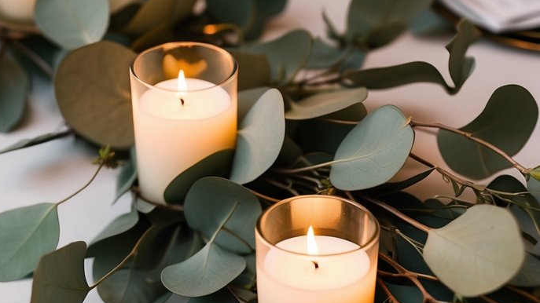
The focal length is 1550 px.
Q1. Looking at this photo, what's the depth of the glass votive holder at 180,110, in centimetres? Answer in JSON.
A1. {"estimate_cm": 92.2}

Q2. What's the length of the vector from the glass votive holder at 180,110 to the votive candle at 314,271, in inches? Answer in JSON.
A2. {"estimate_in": 6.1}

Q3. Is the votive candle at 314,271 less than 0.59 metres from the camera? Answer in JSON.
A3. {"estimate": false}

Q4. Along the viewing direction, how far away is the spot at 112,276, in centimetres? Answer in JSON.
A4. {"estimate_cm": 91.7}

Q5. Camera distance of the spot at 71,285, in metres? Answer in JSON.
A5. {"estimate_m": 0.870}

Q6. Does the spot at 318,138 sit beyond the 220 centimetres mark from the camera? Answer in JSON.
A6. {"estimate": false}

